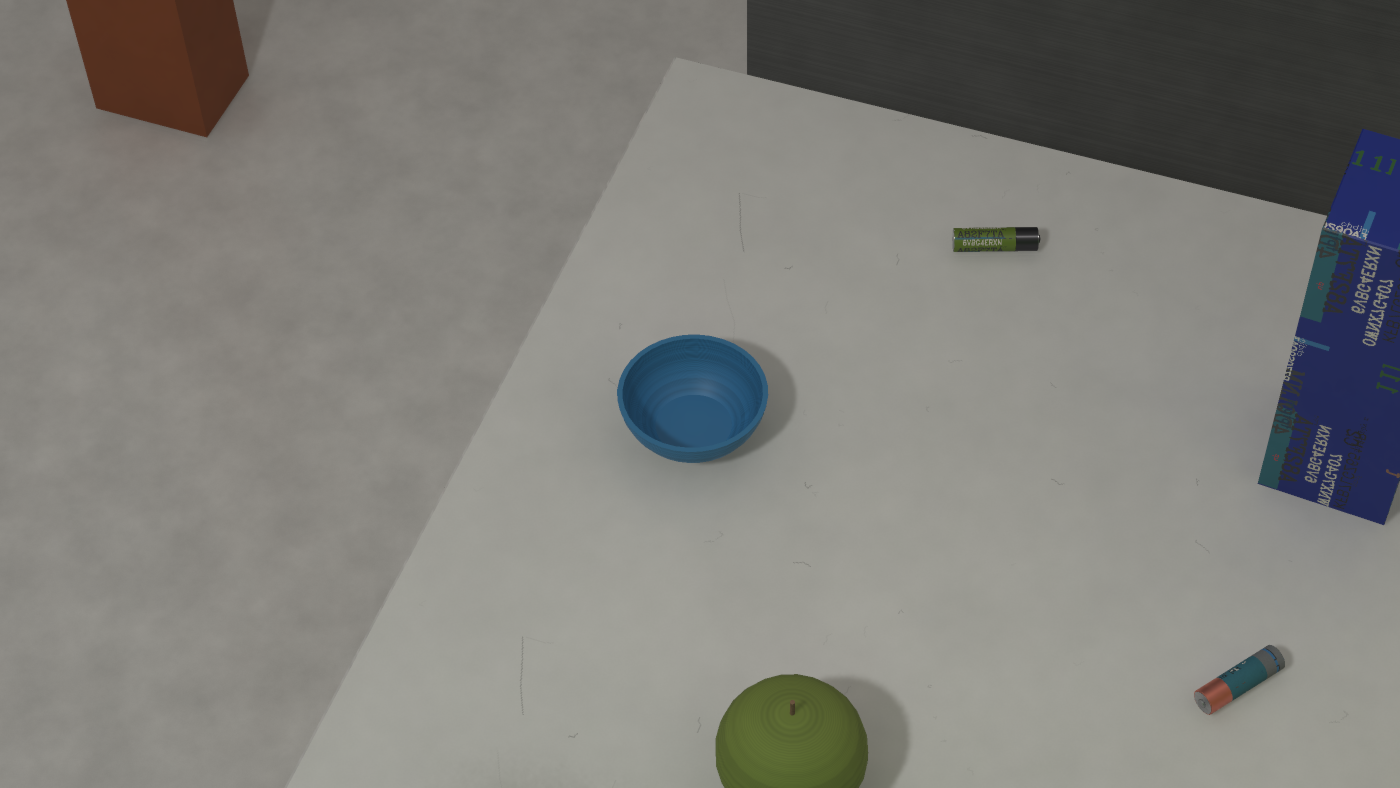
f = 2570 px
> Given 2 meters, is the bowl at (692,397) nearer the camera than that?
yes
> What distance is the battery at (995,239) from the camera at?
The distance from the camera to the battery at (995,239) is 1.51 meters.
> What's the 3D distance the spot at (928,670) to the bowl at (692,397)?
The vector from the spot at (928,670) to the bowl at (692,397) has a length of 0.22 meters.
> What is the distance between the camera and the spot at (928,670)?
The z-distance from the camera to the spot at (928,670) is 1.34 meters.
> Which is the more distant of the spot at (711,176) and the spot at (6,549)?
In this photo, of the spot at (711,176) and the spot at (6,549), the more distant one is the spot at (6,549).
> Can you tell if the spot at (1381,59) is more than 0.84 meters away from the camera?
yes
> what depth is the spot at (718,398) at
The photo places the spot at (718,398) at a depth of 1.45 meters.
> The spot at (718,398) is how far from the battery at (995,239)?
The estimated distance from the spot at (718,398) to the battery at (995,239) is 0.20 meters.
